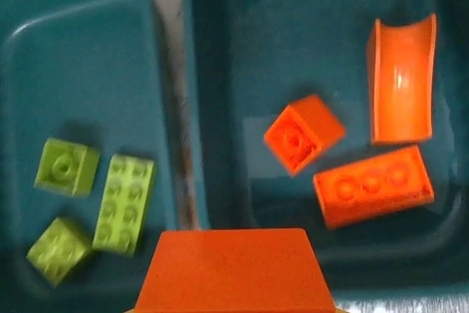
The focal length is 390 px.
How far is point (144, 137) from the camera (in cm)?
27.8
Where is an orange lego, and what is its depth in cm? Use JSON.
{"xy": [236, 306], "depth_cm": 6.0}
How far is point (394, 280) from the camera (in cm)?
19.4
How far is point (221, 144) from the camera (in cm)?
23.9
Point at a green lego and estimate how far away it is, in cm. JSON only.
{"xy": [68, 166], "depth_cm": 27.1}
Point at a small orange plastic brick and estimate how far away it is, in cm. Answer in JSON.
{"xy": [386, 183], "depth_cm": 23.1}
